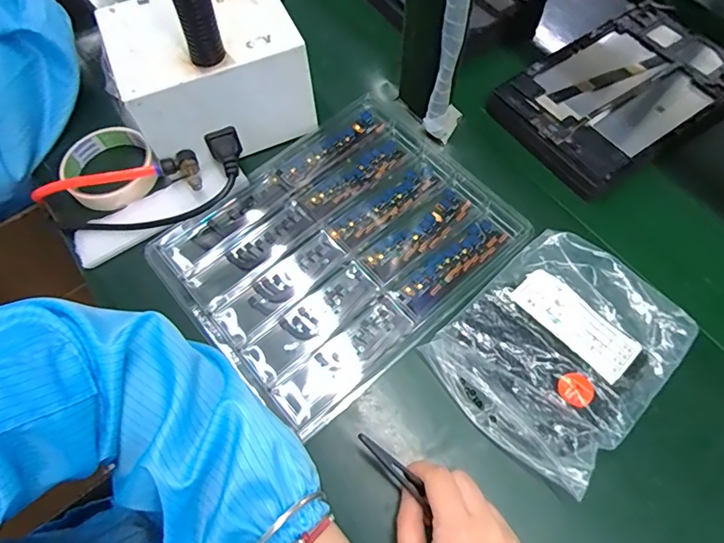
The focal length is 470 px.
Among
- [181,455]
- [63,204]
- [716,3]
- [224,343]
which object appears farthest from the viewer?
[716,3]

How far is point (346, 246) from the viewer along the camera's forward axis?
1.392 feet

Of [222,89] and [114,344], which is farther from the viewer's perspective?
[222,89]

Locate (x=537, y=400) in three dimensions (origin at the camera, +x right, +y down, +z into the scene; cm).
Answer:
(12.5, 9.2, 33.7)

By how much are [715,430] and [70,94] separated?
652mm

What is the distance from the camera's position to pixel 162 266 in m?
0.424

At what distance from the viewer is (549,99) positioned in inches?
19.06

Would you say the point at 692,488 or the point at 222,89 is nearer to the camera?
the point at 692,488

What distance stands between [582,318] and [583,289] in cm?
3.0

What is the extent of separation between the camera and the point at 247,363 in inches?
14.86

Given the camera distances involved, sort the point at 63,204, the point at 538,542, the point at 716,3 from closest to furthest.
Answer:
the point at 538,542 → the point at 63,204 → the point at 716,3

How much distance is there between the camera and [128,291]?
0.429 metres

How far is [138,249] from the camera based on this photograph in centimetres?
42.8

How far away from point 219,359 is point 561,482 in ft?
0.825

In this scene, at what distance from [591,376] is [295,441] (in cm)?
22.3

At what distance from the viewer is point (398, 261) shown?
415mm

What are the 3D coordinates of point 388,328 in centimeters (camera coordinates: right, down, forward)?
(2.1, 4.7, 38.6)

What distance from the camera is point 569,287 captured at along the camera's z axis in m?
0.380

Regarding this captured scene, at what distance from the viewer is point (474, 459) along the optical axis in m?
0.347

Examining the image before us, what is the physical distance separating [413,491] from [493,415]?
8.5 cm

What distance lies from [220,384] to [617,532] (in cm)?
29.2

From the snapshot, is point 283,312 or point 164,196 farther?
point 164,196

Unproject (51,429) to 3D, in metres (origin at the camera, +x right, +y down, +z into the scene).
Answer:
(-0.170, 0.087, 0.260)
